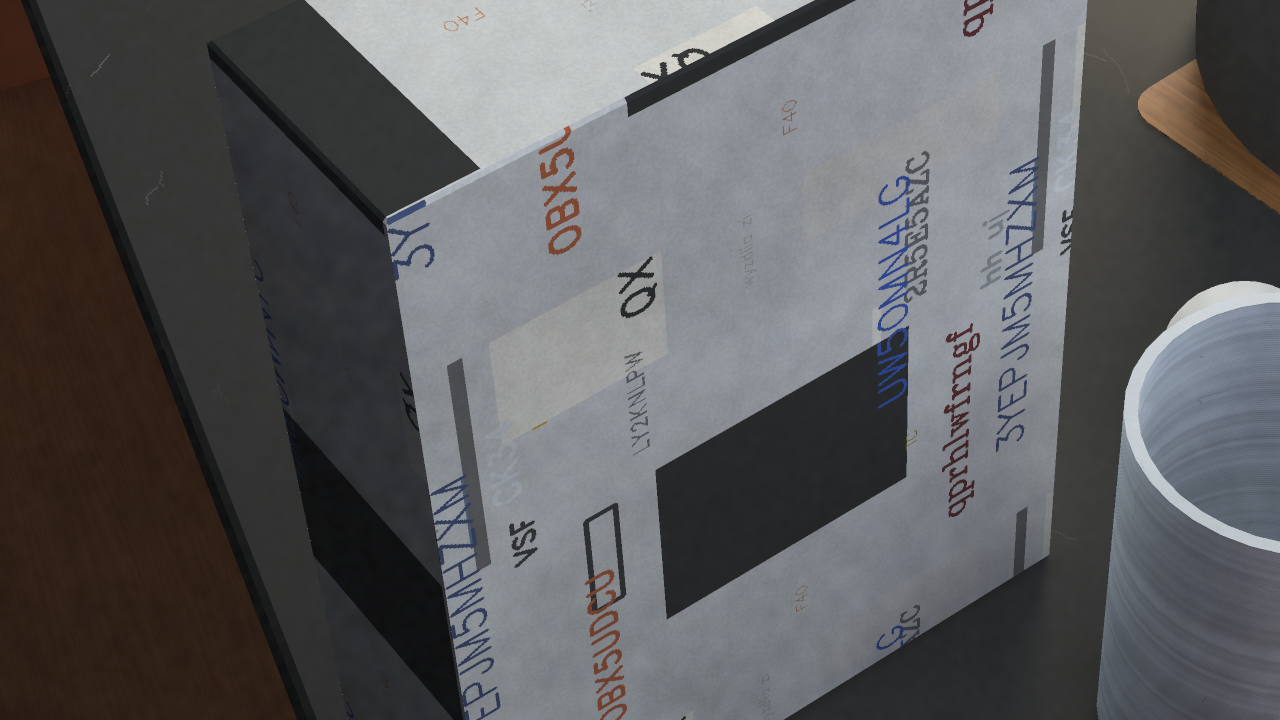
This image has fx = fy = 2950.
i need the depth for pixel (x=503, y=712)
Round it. ~63 centimetres
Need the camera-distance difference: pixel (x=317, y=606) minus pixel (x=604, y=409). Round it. ~15 centimetres
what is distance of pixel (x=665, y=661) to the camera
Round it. ~65 centimetres
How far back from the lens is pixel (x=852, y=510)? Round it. ~66 centimetres
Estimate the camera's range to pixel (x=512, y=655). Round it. ~62 centimetres
